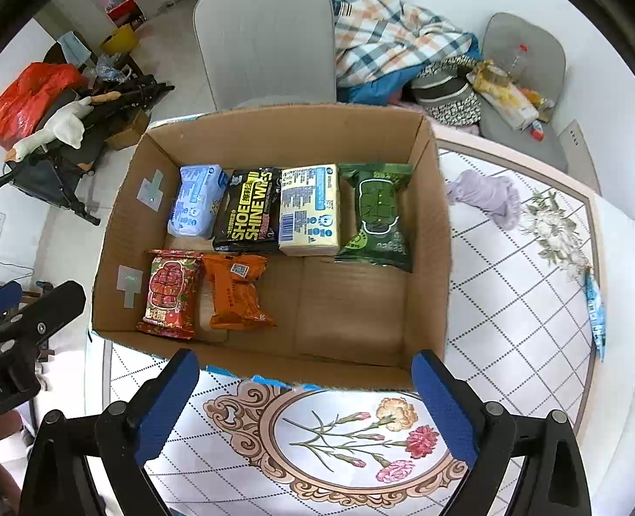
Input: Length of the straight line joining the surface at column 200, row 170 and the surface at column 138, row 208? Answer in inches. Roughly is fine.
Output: I get 4in.
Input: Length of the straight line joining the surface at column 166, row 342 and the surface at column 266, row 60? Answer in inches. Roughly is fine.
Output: I get 29in.
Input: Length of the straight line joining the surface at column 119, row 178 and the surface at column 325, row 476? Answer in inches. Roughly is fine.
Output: I get 70in.
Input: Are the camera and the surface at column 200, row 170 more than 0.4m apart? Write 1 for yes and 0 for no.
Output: 0
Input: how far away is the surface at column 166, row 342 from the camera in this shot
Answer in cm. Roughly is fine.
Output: The camera is 24cm from the surface at column 166, row 342.
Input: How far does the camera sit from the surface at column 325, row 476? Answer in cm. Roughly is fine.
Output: Roughly 25cm from the viewpoint.
